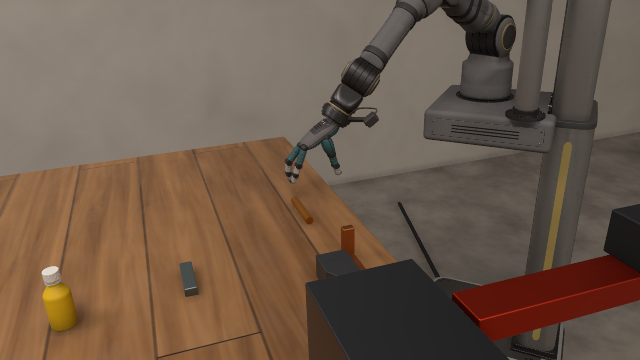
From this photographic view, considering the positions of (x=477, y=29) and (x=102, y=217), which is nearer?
(x=102, y=217)

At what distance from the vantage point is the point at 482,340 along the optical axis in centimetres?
44.0

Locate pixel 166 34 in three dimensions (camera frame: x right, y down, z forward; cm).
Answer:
(-75.9, -71.9, 261.1)

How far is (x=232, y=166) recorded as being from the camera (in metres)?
1.30

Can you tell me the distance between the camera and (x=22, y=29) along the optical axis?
2400mm

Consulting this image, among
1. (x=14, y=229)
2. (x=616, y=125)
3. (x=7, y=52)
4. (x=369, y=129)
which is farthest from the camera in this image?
(x=616, y=125)

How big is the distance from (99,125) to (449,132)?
198.0 centimetres

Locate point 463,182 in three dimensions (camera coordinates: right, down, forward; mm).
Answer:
(875, 15, 3222)

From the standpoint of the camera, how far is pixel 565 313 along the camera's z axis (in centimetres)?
50.0

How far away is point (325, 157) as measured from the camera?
316.0 cm

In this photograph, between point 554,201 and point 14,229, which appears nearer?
point 14,229

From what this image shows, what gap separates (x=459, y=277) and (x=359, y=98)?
149.0 cm

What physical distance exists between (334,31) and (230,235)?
6.987 ft

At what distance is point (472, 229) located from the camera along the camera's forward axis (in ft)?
8.82

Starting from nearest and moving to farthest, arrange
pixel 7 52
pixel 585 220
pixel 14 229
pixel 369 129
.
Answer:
pixel 14 229 → pixel 7 52 → pixel 585 220 → pixel 369 129

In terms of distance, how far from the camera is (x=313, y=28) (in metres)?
2.84

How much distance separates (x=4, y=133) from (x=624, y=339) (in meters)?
2.81

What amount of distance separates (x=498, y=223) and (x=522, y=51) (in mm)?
1706

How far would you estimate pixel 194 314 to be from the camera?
77.1 cm

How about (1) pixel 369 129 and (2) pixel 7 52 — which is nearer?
(2) pixel 7 52

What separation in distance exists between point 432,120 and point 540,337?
70.8cm

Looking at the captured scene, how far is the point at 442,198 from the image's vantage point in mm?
3028

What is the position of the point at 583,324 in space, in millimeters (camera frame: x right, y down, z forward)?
(997, 547, 1999)
